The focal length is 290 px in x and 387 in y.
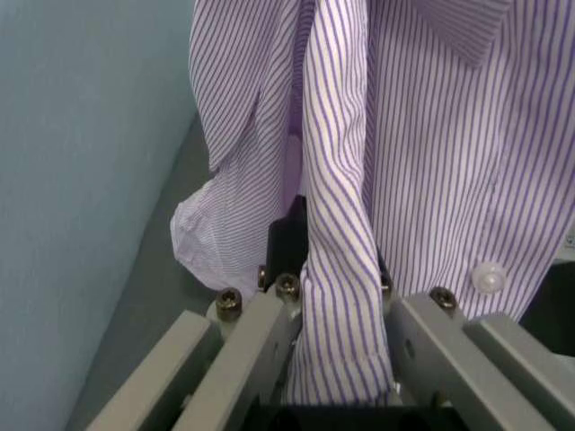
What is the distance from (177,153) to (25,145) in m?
0.35

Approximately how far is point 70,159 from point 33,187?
0.06 m

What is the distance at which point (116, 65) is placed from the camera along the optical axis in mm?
524

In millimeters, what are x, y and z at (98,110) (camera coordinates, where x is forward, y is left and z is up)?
(494, 319, 136)

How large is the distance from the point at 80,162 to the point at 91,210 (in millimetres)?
64

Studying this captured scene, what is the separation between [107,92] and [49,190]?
0.17m

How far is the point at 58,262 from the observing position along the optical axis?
0.44 meters

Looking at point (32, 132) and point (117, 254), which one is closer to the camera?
point (32, 132)

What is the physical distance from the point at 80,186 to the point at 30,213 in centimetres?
8.1

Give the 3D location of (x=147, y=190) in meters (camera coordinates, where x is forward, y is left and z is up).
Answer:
(0.625, 0.295, 0.043)

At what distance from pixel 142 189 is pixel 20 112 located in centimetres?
24.4

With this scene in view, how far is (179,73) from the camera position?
0.71 metres

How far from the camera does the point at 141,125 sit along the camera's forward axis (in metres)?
0.60

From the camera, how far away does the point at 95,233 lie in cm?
50.1

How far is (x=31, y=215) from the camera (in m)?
0.40

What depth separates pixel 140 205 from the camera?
606 mm

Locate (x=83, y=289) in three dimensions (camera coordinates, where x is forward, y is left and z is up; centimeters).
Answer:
(48.2, 33.7, -9.1)

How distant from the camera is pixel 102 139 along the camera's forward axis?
505 mm

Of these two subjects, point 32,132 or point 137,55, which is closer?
point 32,132

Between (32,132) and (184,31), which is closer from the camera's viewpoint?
(32,132)

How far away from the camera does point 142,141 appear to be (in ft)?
1.98
